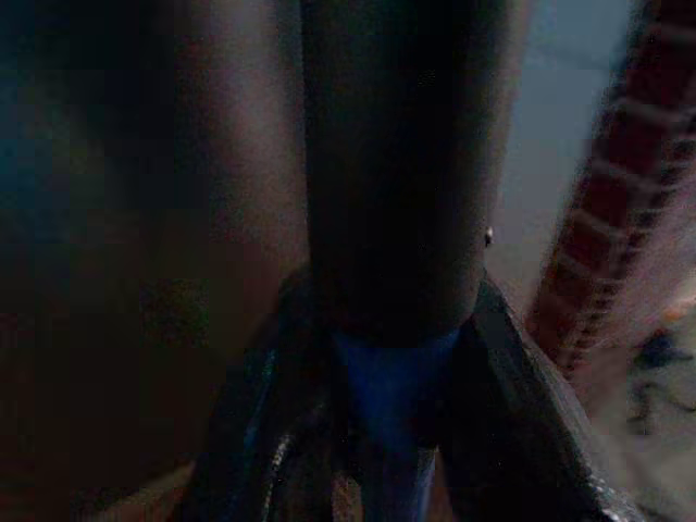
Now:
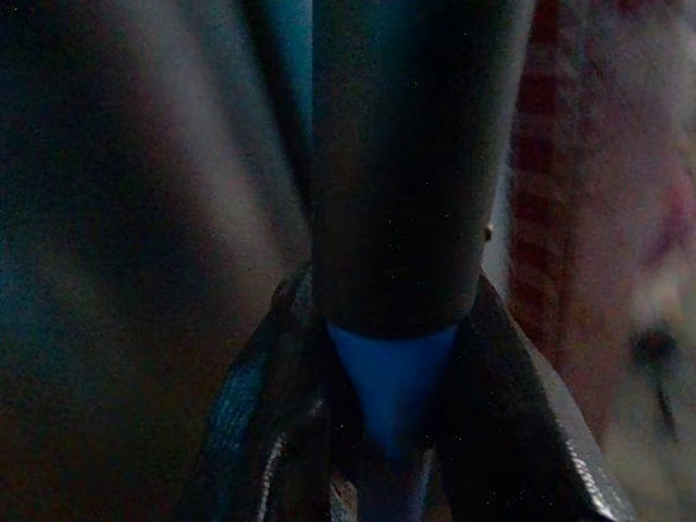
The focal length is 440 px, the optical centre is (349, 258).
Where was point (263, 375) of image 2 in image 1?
on the gripper
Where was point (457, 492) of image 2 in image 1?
on the gripper
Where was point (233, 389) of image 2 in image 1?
on the gripper
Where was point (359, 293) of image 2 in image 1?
on the gripper
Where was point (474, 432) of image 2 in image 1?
on the gripper
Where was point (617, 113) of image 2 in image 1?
out of view
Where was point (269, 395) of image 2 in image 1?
on the gripper
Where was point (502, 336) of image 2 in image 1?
on the gripper
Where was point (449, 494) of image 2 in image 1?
on the gripper
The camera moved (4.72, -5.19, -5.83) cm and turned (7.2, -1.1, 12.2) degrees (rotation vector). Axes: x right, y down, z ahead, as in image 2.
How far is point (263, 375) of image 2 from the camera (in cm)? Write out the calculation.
Match in image 1: it moves with the camera, so can't triangulate
Depth by eye ≈ 5.9 cm
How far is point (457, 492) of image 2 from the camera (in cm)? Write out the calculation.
Match in image 1: it moves with the camera, so can't triangulate
Depth by eye ≈ 6.8 cm
